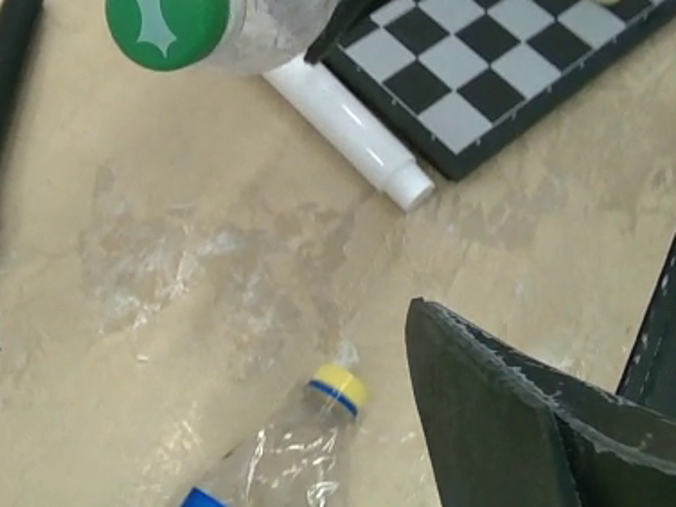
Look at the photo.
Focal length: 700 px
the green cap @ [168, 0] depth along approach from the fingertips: 67 mm.
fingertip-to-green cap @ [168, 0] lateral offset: 8 mm to the left.
